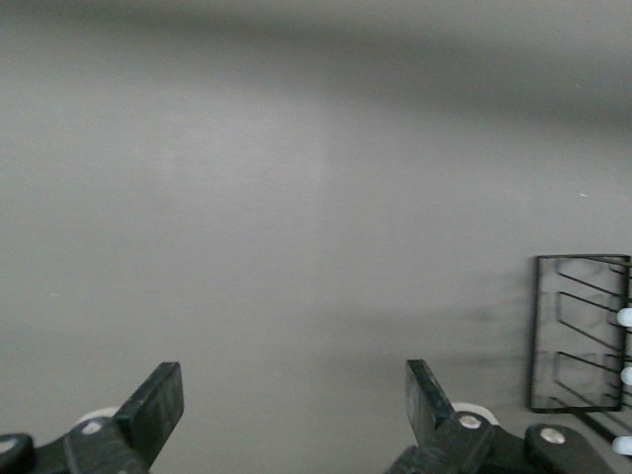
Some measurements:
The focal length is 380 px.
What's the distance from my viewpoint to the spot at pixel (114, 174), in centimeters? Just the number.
51.9

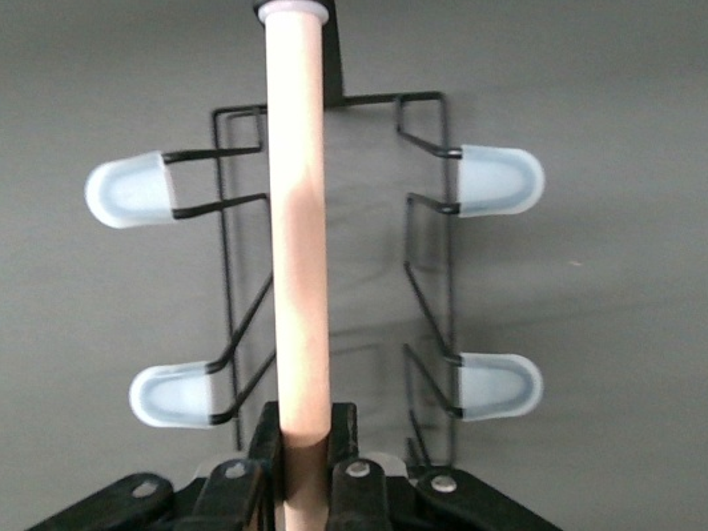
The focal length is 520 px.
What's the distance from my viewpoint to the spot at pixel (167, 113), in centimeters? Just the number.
30.2

